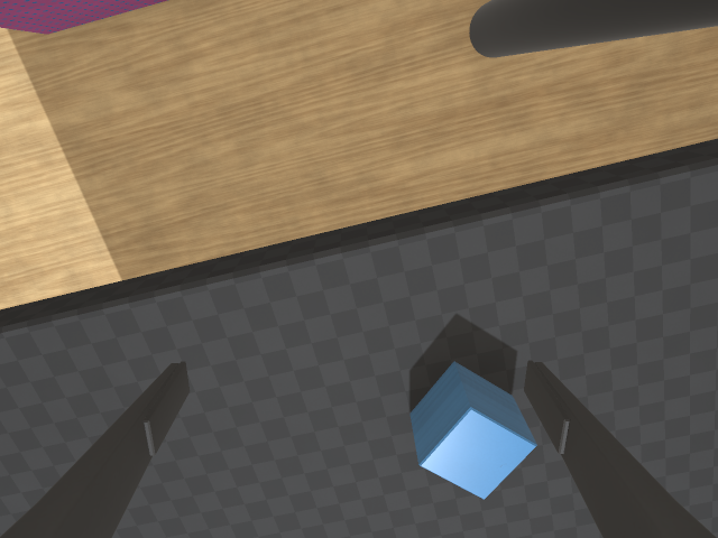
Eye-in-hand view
Along the tool axis, the block sits beyond the tool tip by 3.2 cm.
Measured from the fingertips, the spot at (210, 460) is 12.8 cm away.
The side offset from the fingertips to the block works out to 4.3 cm to the right.
The forward distance from the fingertips along the gripper's axis to the spot at (290, 253) is 7.2 cm.
According to the wrist camera, the block sits relative to the claw's center line at 4.5 cm down.
